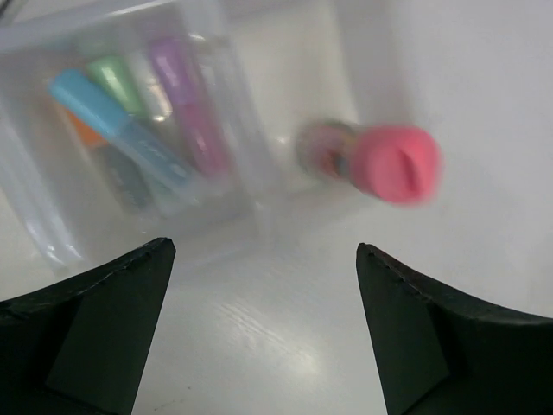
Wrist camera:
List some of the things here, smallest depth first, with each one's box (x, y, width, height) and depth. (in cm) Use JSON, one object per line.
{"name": "bottle with pink cap", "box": [297, 121, 145, 83], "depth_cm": 17.5}
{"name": "blue marker", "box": [48, 69, 147, 123], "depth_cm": 21.9}
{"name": "green marker", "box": [87, 55, 61, 64], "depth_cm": 23.5}
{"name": "purple marker", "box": [149, 38, 80, 139], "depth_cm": 25.4}
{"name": "orange marker", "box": [66, 110, 87, 104], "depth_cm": 25.6}
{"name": "clear plastic container", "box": [0, 0, 282, 275], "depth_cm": 26.3}

